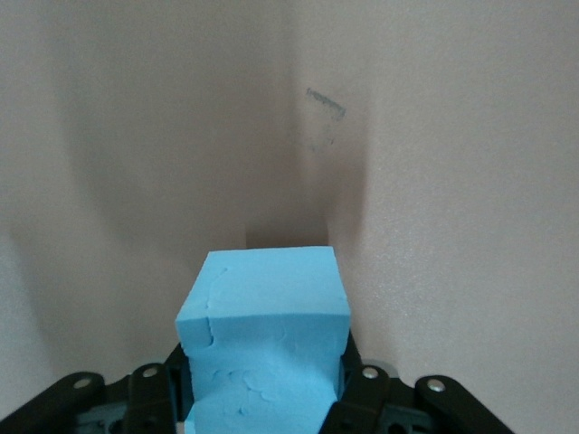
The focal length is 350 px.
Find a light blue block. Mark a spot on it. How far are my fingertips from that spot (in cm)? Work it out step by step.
Where the fingertips would meet: at (270, 353), depth ≈ 16.4 cm
Light blue block: at (264, 316), depth ≈ 11.5 cm
Forward = object depth - fingertip depth = 11.5 - 16.4 = -4.9 cm
Right of the fingertips ≈ 0.1 cm
Down from the fingertips ≈ -3.1 cm
Total distance = √(forward² + right² + down²) = √((-4.9)² + 0.1² + (-3.1)²) = 5.8 cm
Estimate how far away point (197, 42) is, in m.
0.154
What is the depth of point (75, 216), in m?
0.185
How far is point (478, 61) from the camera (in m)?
0.148
